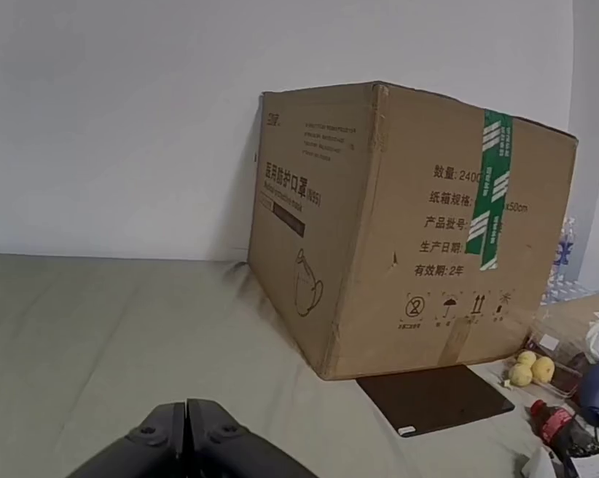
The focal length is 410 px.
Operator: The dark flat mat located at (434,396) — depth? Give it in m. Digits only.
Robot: 0.701
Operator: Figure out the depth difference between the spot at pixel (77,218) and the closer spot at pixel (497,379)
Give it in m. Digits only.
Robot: 0.248
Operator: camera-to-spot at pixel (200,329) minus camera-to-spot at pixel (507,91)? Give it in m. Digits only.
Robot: -0.650
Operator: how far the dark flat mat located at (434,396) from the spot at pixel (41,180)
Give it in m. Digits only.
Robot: 1.073
